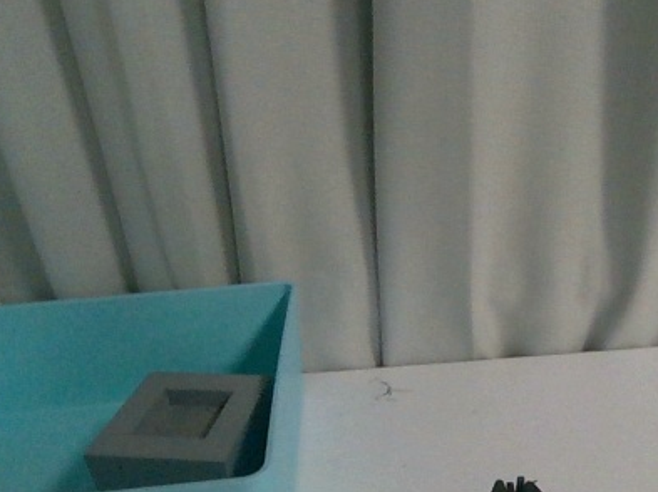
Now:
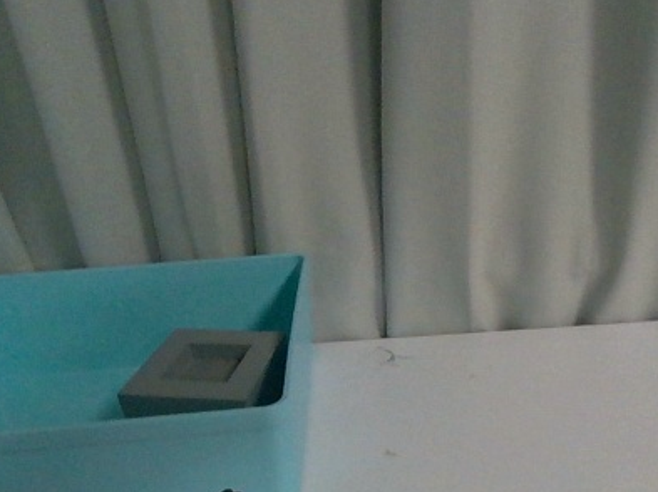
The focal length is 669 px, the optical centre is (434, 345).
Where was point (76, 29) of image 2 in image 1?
[32, 40]
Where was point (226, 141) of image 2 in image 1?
[204, 161]
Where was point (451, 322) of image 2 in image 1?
[451, 349]
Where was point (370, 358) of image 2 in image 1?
[365, 392]
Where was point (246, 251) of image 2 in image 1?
[229, 276]
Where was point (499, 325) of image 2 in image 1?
[503, 352]
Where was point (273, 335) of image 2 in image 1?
[257, 380]
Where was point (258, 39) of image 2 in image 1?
[236, 50]
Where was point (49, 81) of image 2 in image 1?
[4, 98]
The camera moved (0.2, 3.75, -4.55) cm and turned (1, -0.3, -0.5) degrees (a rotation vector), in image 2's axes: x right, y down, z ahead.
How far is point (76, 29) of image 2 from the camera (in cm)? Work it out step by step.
Same point in image 1: (32, 40)
Lens distortion: small
With the camera's turn undone = (32, 40) rotated by (-1, 0.3, 0.5) degrees = (42, 51)
Parallax in x = 42 - 76 = -34 px
Pixels from centre = 42 - 434 = -392 px
Depth = (focal length * move right - pixels from centre * move ahead) / parallax = (669 * 0.2 - (-392) * (-4.55)) / (-34) = (133.8 - 1783.6) / (-34) = -1649.8 / (-34) = 48.5 cm
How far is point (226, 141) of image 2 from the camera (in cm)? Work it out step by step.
Same point in image 1: (204, 161)
Lens distortion: small
With the camera's turn undone = (204, 161) rotated by (-1, 0.3, 0.5) degrees = (211, 172)
Parallax in y = 172 - 141 = 31 px
Pixels from centre = 172 - 345 = -173 px
Depth = (focal length * move down - pixels from centre * move ahead) / parallax = (669 * 3.75 - (-173) * (-4.55)) / 31 = (2508.75 - 787.15) / 31 = 1721.6 / 31 = 55.5 cm
